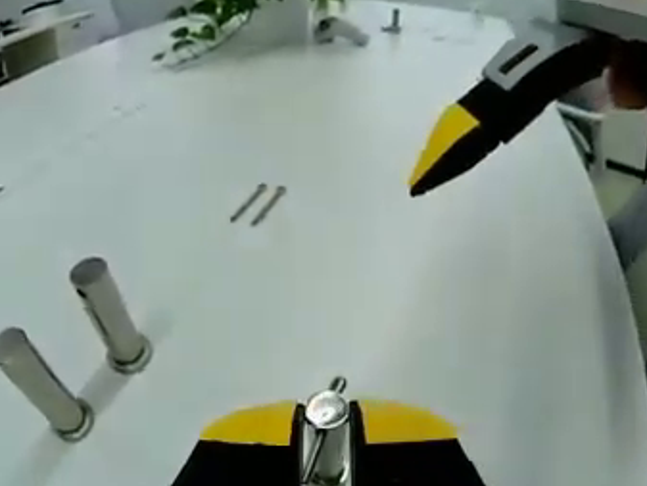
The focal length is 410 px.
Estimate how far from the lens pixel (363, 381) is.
Approx. 0.199 metres
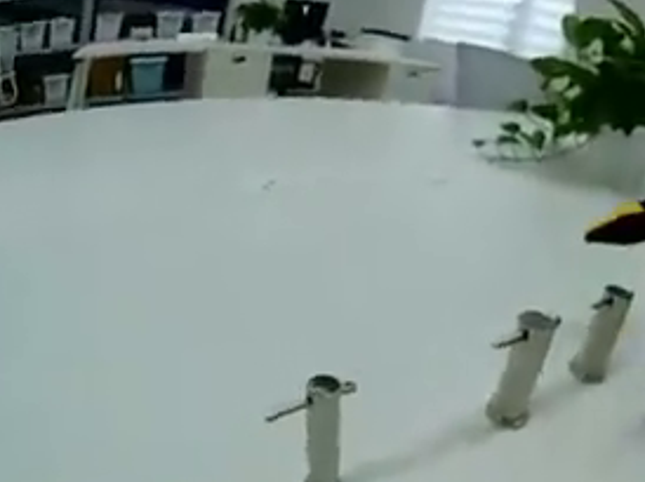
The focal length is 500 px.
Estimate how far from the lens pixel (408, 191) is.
Approx. 0.602 metres
